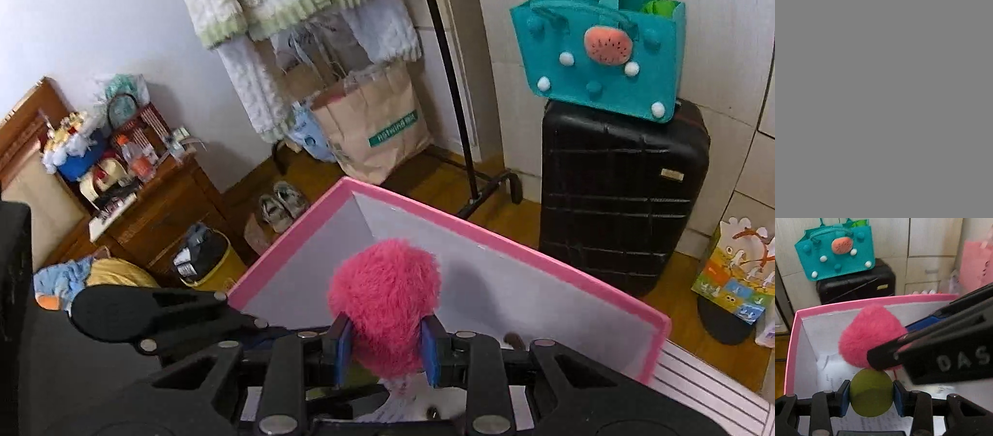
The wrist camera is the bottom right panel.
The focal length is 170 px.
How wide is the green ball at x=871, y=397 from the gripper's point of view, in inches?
1.3in
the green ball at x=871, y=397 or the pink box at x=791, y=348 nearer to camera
the green ball
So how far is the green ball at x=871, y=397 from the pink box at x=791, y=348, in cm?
8.6cm
